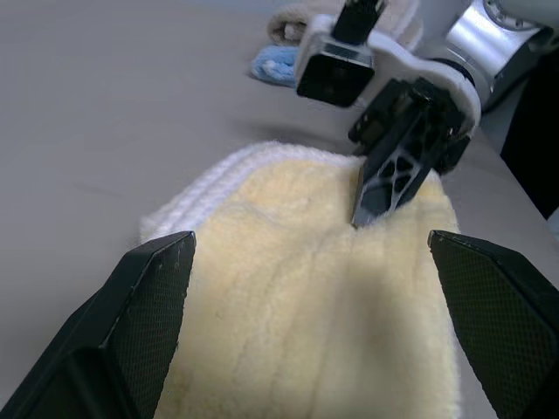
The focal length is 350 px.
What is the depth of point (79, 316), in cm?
6.2
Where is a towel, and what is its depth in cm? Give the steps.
Position in the image: (274, 63)
Endpoints: (272, 83), (275, 46)
Apparent size = sqrt((275 - 272)**2 + (83 - 46)**2) = 37 px
Real size ~ 4.0 cm
Depth = focal length * real size / apparent size = 350 * 4.0 / 37 = 37.8 cm
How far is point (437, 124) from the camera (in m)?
0.184
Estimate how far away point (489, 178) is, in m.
0.279
